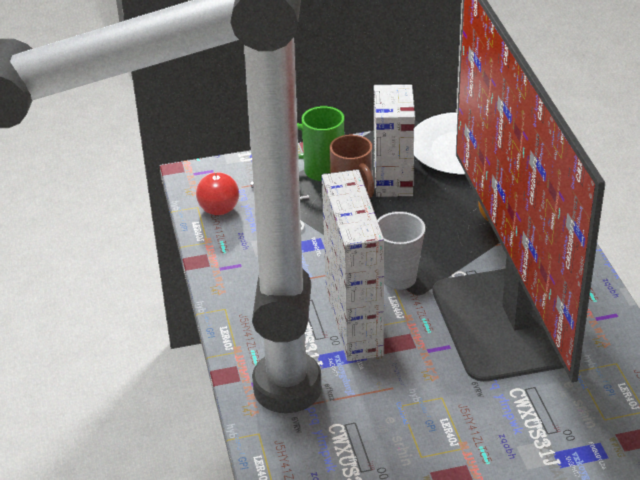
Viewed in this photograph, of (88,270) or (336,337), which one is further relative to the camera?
(88,270)

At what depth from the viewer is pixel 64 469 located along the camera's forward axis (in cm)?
268.4

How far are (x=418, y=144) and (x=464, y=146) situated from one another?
295 millimetres

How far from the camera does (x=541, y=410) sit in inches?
69.49

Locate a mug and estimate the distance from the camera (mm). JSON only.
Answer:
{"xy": [319, 139], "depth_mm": 2132}

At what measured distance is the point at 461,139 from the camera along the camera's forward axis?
1.960 metres

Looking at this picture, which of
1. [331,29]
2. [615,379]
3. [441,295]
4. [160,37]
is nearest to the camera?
[160,37]

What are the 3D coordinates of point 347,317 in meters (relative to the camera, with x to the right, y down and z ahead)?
(0.038, 0.108, 1.794)

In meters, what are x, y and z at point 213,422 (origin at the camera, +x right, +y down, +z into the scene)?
(-0.230, 0.394, 2.774)

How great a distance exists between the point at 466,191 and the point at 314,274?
12.84 inches

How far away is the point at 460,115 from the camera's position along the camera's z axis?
6.379 ft

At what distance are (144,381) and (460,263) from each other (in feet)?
3.602

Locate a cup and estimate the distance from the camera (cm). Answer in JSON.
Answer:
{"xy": [401, 248], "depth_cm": 190.1}

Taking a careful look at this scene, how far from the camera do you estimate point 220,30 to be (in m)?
1.410

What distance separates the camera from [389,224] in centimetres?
195.8

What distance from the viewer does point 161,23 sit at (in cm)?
141.8

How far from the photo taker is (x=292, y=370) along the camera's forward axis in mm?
1748

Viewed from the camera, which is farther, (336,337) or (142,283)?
(142,283)

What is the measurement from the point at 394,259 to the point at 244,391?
30.6 cm
